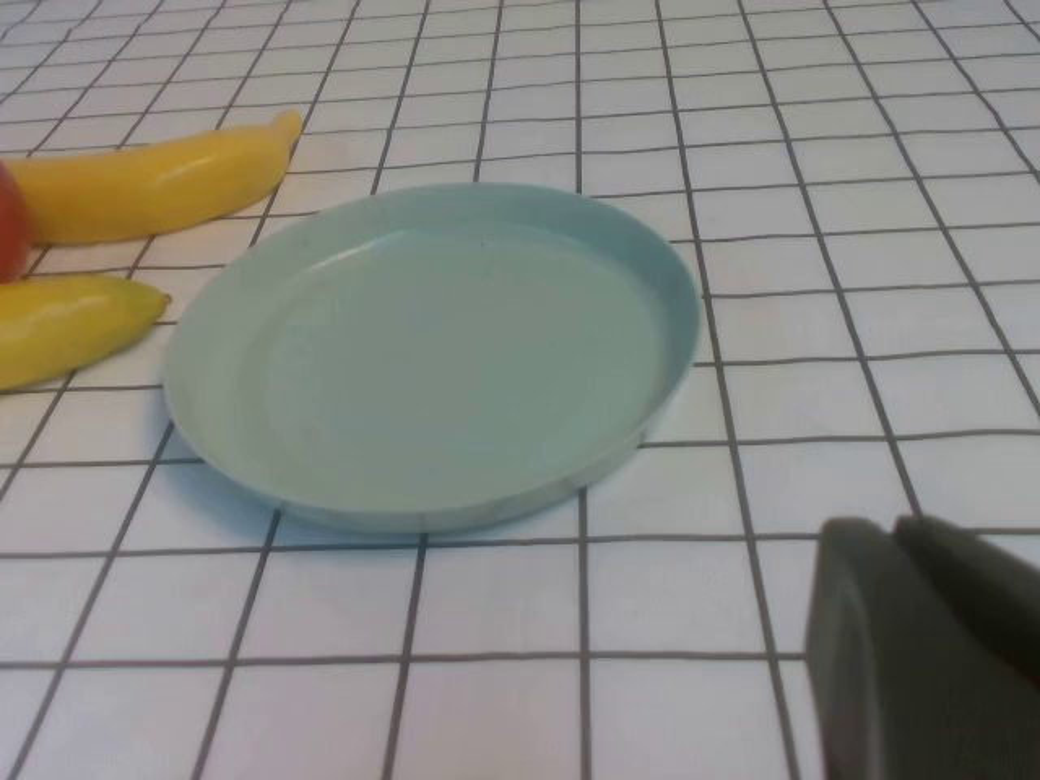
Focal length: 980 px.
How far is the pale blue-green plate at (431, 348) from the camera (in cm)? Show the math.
Actual span ≈ 18.8 cm
Edges: (164, 358), (694, 358)
Apparent span = 694 - 164 = 530 px
Depth = focal length * actual span / apparent span = 980 * 18.8 / 530 = 34.8 cm
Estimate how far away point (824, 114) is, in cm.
49.6
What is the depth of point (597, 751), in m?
0.25
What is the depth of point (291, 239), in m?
0.42
